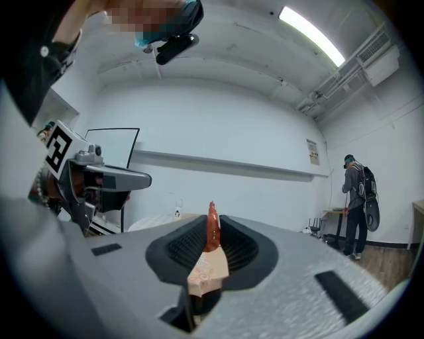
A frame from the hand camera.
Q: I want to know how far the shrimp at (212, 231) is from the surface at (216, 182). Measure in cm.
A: 126.0
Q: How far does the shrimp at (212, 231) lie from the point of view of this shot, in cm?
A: 10.2
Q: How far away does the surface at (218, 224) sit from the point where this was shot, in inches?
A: 4.0
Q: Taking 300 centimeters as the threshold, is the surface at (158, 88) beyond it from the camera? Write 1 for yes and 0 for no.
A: 0
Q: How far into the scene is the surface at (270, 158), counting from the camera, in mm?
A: 1348
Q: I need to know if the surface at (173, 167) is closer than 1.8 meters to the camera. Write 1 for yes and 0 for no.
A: 1
